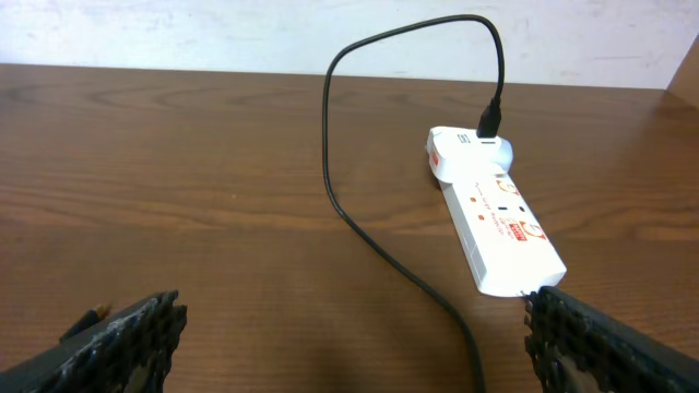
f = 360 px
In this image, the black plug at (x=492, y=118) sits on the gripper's right.
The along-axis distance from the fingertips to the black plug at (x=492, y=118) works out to 23cm.
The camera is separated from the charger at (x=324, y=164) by 36cm.
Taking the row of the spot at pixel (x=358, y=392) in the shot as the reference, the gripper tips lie above it.
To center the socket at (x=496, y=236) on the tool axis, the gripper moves 11cm right and 6cm down.
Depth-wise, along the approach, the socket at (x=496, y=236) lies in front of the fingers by 15cm.
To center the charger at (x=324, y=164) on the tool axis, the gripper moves 2cm left and 5cm down.
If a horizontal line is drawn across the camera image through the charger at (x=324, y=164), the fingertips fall below it.
